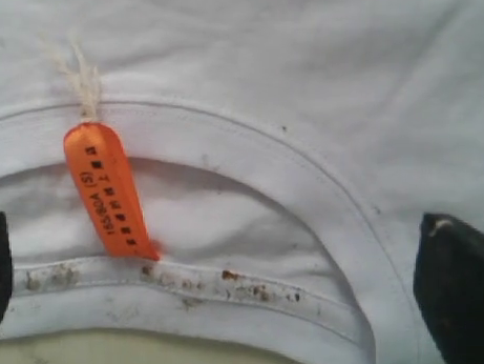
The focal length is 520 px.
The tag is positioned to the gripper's left.
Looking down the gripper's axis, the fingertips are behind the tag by 3.4 centimetres.
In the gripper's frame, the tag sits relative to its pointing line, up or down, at 0.5 centimetres up.
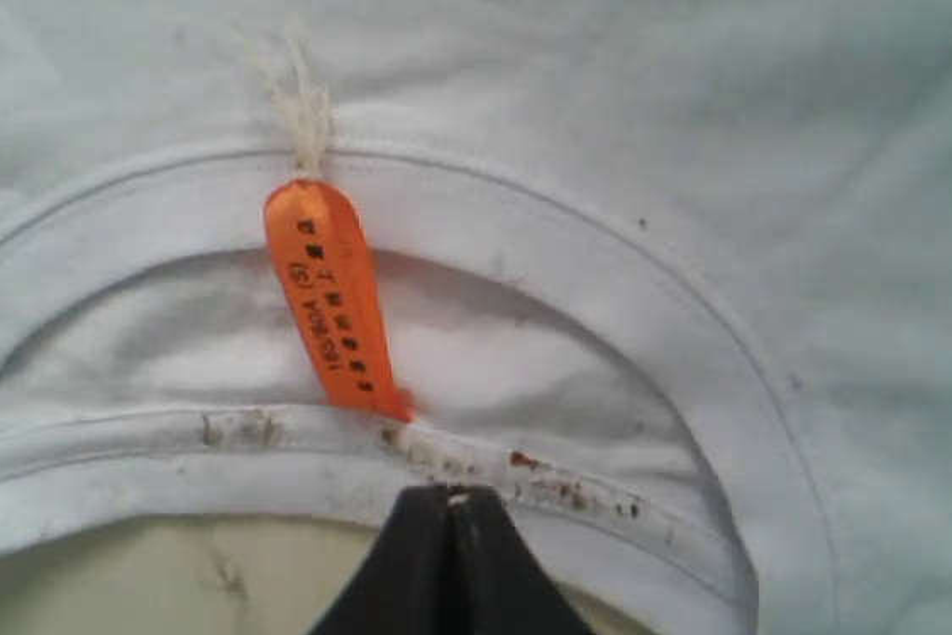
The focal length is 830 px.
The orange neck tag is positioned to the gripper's left.
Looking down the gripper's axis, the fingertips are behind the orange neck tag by 4.0 centimetres.
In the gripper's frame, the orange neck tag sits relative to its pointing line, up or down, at 3.3 centimetres up.
